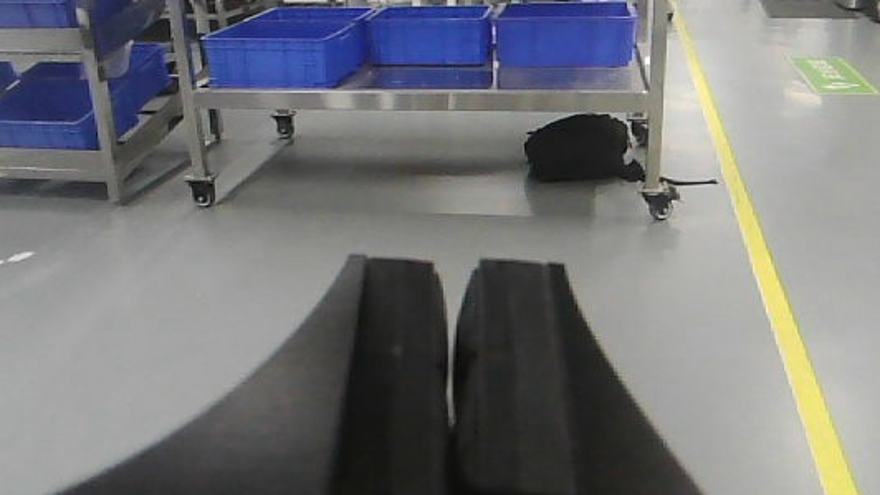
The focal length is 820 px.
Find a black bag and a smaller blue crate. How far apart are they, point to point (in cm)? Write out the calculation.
Black bag: at (583, 146), depth ≈ 259.8 cm
Smaller blue crate: at (571, 32), depth ≈ 240.3 cm
Gap across the image ≈ 34.6 cm
Depth gap = 259.8 − 240.3 = 19.5 cm
Distance = √(gap across the image² + depth gap²) = √(34.6² + 19.5²) = 39.7 cm
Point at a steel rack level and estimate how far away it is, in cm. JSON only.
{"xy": [634, 90], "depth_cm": 221.5}
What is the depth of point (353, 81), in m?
2.451
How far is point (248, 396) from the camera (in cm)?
8.0
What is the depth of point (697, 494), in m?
0.074
